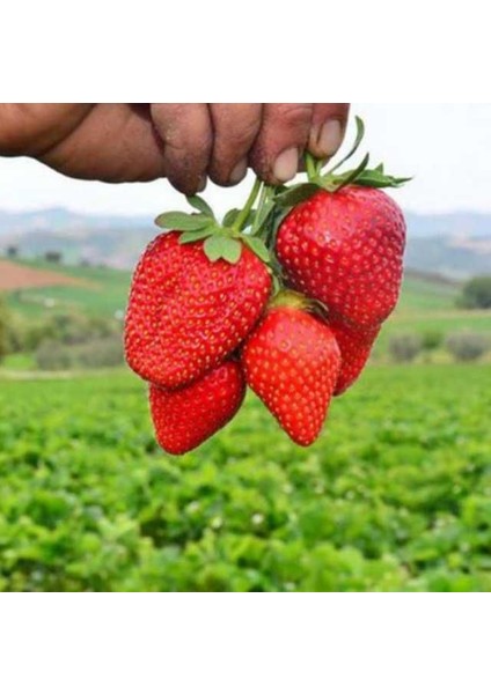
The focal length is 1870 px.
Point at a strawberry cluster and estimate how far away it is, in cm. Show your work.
Position in the image: (266, 302)
Endpoints: (151, 401), (405, 179)
Size in pixels = √((405 − 151)² + (401 − 179)²) = 337 px
Real size ≈ 11.2 cm
Depth = focal length × real size ÷ size in pixels = 1870 × 11.2 ÷ 337 = 62.1 cm
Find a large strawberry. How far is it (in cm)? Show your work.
Position in the image: (190, 309)
Endpoints: (136, 371), (244, 246)
Size in pixels = √((244 − 136)² + (371 − 246)²) = 165 px
Real size ≈ 5.5 cm
Depth = focal length × real size ÷ size in pixels = 1870 × 5.5 ÷ 165 = 62.3 cm
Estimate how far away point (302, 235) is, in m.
0.611
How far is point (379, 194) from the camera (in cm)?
61.9
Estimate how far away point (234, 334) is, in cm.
62.6
